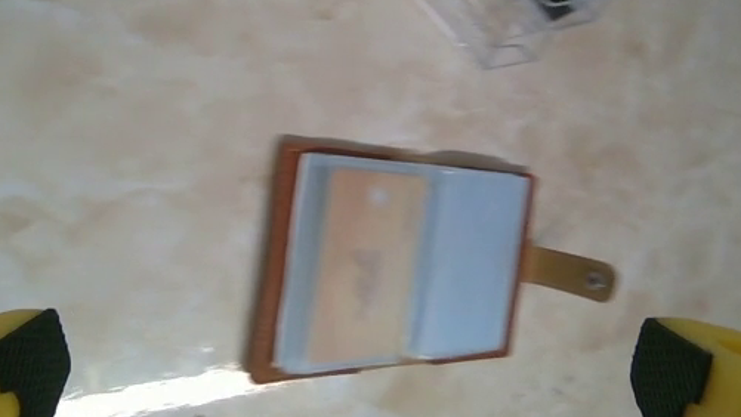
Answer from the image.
[INFO] the tan card at (373, 225) length: 8.6 cm
[INFO] the tan card at (373, 225) camera distance: 26.6 cm
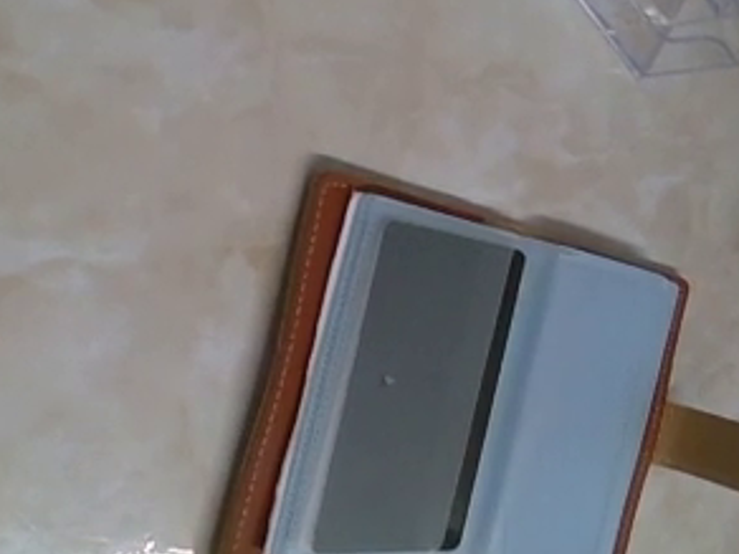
[INFO] the grey credit card length: 8.4 cm
[INFO] the brown leather-like bifold card holder camera distance: 27.1 cm
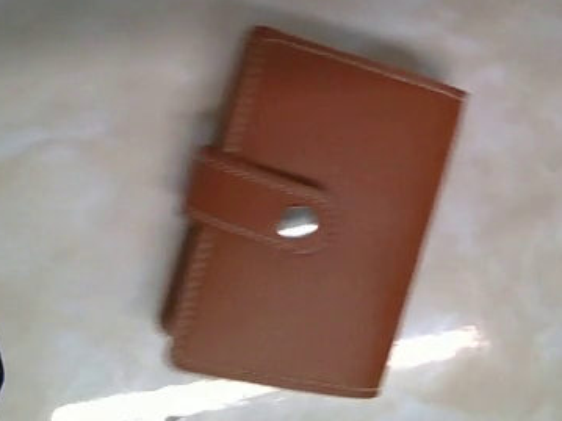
[INFO] the wallet camera distance: 18.3 cm
